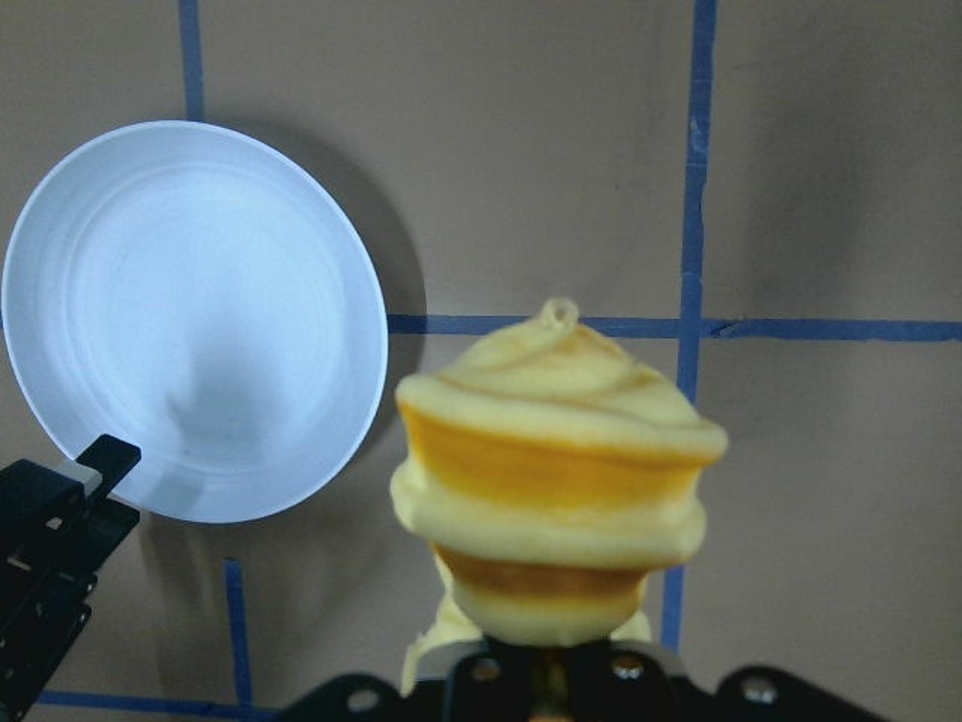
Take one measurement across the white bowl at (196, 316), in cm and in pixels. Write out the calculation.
Actual size ≈ 19.7 cm
Edges: (35, 192), (356, 450)
Apparent size = √((356 − 35)² + (450 − 192)²) = 412 px
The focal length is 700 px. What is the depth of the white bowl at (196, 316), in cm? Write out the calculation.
Depth = focal length × actual size ÷ apparent size = 700 × 19.7 ÷ 412 = 33.5 cm
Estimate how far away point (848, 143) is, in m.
0.32
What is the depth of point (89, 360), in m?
0.38
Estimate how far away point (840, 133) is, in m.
0.32
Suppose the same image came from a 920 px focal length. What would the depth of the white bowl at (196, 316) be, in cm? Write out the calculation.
Depth = focal length × actual size ÷ apparent size = 920 × 19.7 ÷ 412 = 44.0 cm
